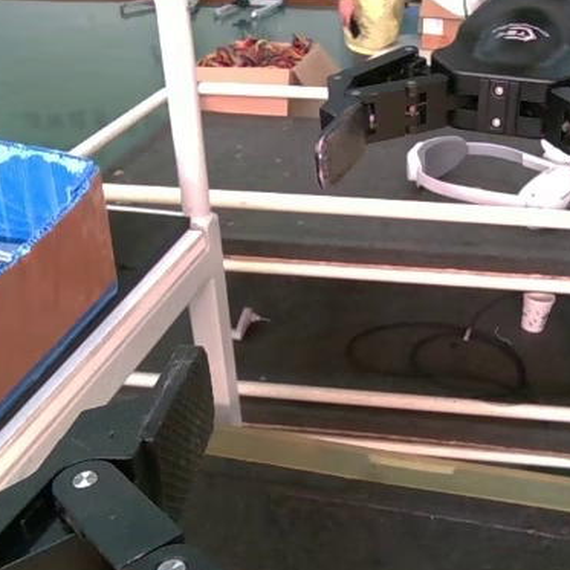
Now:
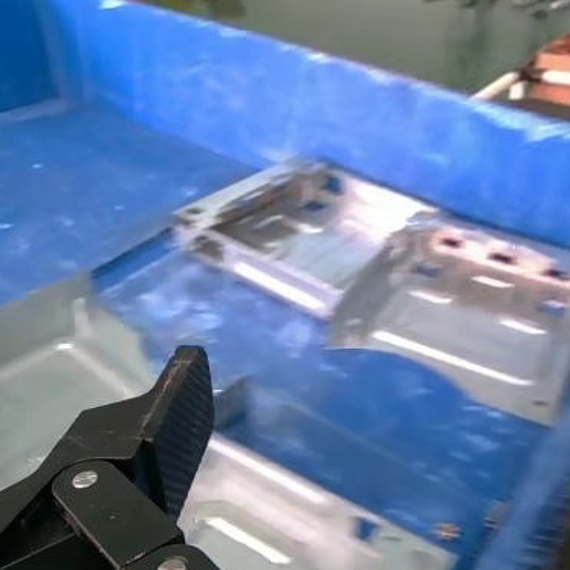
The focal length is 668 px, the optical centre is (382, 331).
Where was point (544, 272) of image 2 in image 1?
hidden
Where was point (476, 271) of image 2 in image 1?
out of view
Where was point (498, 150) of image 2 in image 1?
out of view
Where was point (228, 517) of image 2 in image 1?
out of view
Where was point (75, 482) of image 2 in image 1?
on the gripper
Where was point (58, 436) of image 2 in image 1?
out of view
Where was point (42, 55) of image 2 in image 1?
out of view
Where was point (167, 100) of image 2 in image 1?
out of view
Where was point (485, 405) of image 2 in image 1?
out of view
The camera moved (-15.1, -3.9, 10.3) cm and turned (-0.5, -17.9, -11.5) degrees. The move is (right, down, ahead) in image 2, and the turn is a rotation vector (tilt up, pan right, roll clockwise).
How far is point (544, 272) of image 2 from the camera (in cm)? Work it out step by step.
Match in image 1: hidden, so can't triangulate
Depth ≈ 34.8 cm
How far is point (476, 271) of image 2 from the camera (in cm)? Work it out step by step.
Match in image 1: out of view, so can't triangulate
Depth ≈ 36.3 cm
